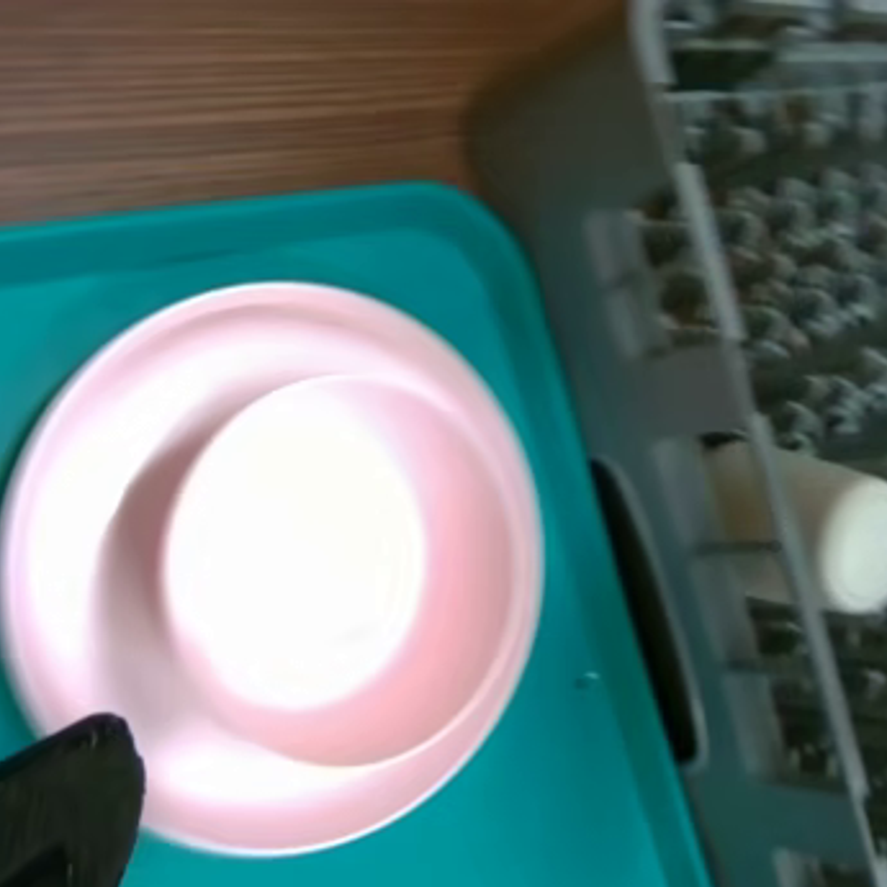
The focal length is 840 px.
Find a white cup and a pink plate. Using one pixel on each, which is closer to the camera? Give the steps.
White cup: at (857, 515), depth ≈ 33.5 cm
Pink plate: at (296, 754), depth ≈ 26.2 cm
Depths: 26.2 < 33.5
Answer: pink plate
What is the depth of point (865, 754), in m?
0.469
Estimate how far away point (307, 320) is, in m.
0.287
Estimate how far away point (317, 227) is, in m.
0.309
